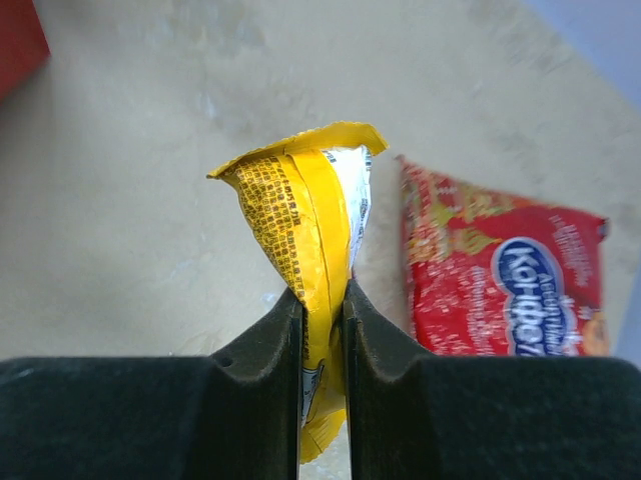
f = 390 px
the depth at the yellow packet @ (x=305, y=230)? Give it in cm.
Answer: 10.6 centimetres
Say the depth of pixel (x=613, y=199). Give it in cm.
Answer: 44.5 centimetres
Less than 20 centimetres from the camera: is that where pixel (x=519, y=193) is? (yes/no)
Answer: No
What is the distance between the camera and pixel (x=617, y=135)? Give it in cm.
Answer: 45.9 centimetres
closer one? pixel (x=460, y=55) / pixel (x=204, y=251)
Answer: Pixel (x=204, y=251)
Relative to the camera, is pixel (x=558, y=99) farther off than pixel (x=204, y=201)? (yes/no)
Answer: Yes
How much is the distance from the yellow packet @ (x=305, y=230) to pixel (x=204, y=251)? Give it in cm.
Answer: 20.6 centimetres
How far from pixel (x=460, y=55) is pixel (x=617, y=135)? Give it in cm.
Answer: 22.7 centimetres
